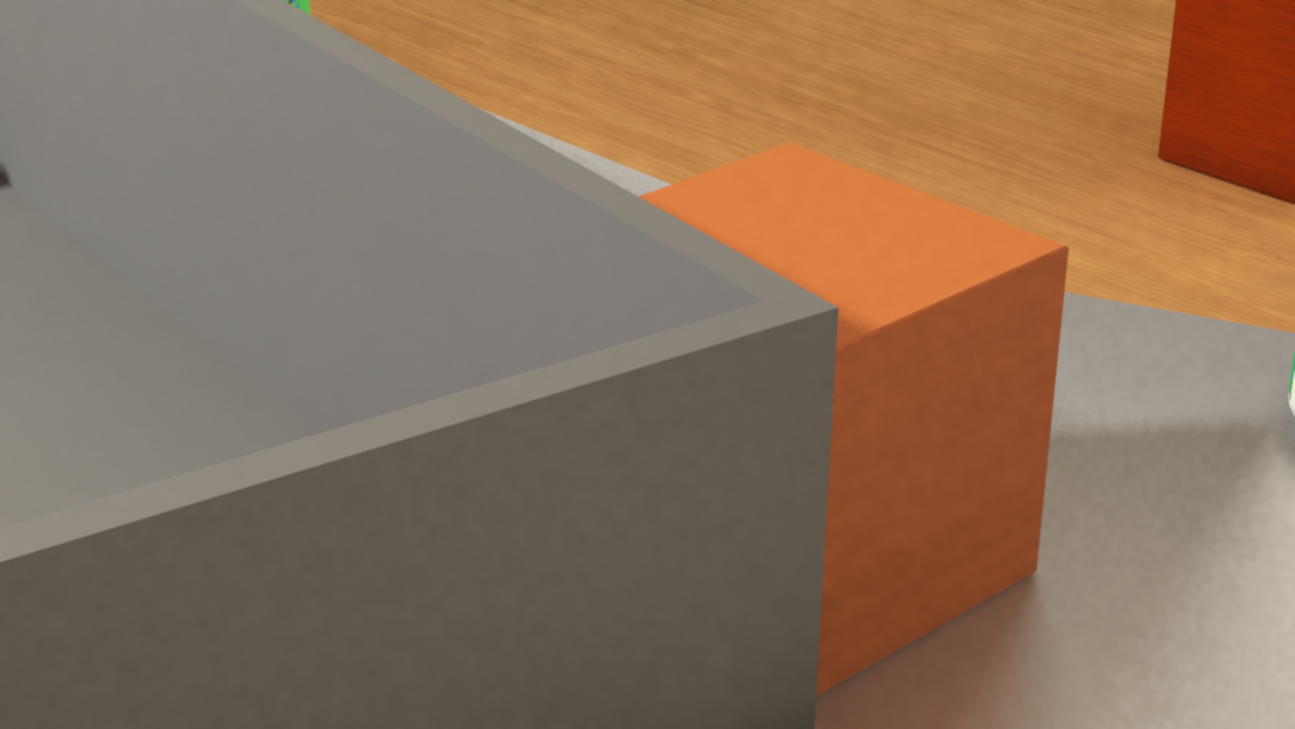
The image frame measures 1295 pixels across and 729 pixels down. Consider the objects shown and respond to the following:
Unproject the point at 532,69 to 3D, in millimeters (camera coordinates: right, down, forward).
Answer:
(-109, -278, 2431)

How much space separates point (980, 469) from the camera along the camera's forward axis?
15.63 inches

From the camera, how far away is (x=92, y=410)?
1.503 feet

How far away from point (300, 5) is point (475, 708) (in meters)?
0.33

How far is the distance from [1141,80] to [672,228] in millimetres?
2149

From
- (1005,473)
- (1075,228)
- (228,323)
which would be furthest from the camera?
(1075,228)

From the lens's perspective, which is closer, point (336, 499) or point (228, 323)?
point (336, 499)

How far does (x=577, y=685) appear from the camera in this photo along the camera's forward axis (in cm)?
33.0

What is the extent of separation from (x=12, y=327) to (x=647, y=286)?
178 mm

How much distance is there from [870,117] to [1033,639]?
1.96 metres

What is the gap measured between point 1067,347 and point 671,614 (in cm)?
18.2

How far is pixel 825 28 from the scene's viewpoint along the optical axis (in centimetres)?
255.5

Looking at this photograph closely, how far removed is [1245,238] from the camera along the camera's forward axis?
2.10m

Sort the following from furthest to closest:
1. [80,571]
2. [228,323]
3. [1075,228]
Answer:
[1075,228] > [228,323] > [80,571]

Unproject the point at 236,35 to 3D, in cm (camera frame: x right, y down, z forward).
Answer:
(-7.0, -5.6, 44.2)

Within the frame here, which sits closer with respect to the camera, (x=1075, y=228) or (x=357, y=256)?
(x=357, y=256)

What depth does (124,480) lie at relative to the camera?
43.5 cm

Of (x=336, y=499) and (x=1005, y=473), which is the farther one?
(x=1005, y=473)

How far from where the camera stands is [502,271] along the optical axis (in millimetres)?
387

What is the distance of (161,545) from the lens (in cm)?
28.3

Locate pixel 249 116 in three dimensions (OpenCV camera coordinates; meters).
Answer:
(-0.069, -0.043, 0.446)

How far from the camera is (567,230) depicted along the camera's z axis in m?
0.37

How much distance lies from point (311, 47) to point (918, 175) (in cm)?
181.8
